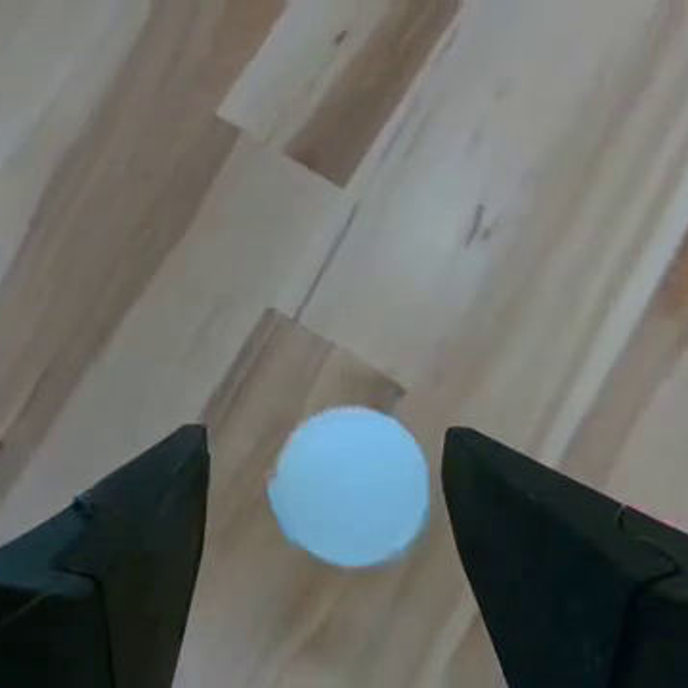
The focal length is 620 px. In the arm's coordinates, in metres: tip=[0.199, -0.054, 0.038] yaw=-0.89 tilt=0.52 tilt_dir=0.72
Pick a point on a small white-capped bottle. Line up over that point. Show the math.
Small white-capped bottle: at (348, 488)
Spot straight below the gripper: (338, 457)
Offset right in the picture: about 0.001 m
Offset up in the picture: about -0.005 m
Picture right, in the arm's axes = (cos(yaw), sin(yaw)) = (cos(-0.89), sin(-0.89)) = (0.629, -0.777)
Picture up, in the arm's axes = (-sin(yaw), cos(yaw)) = (0.777, 0.629)
Move = offset right * picture right + offset up * picture up = 0.001 * (0.629, -0.777) + (-0.005) * (0.777, 0.629) = (-0.003, -0.004) m
Goal = tip + move = (0.199, -0.054) + (-0.003, -0.004) = (0.196, -0.058) m
Length of the move = sqrt((-0.003)^2 + (-0.004)^2) = 0.005 m
Lined up before the move (within 0.02 m)? 0.005 < 0.02, so yes
